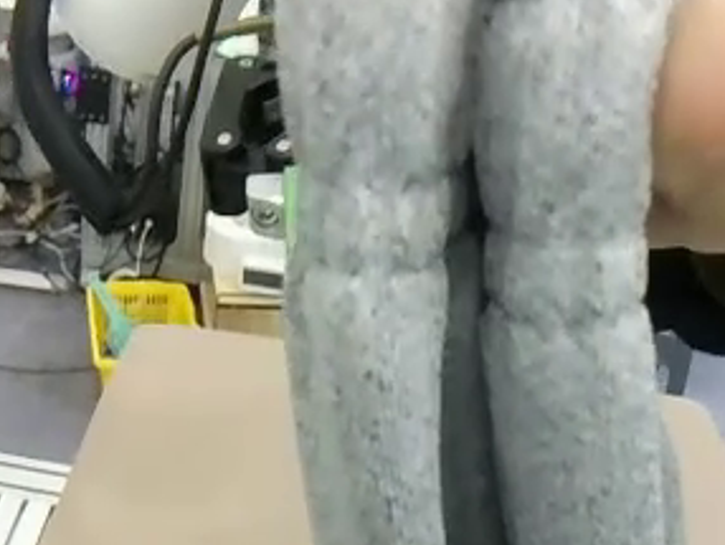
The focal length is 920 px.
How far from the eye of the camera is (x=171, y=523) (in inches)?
25.57

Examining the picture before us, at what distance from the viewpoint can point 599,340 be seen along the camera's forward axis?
0.091 metres

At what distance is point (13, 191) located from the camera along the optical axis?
2664 millimetres

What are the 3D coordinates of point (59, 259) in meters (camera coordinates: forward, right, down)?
(2.522, -0.861, -0.043)

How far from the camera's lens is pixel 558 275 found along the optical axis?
91mm

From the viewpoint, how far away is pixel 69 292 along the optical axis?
2.446m

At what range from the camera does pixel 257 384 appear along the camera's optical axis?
2.704ft

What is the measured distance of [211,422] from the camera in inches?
30.00

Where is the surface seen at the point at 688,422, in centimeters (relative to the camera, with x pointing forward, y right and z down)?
(87.0, 32.4, 14.9)

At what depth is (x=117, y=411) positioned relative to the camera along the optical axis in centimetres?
75.3

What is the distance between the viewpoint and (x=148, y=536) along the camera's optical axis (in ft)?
2.090
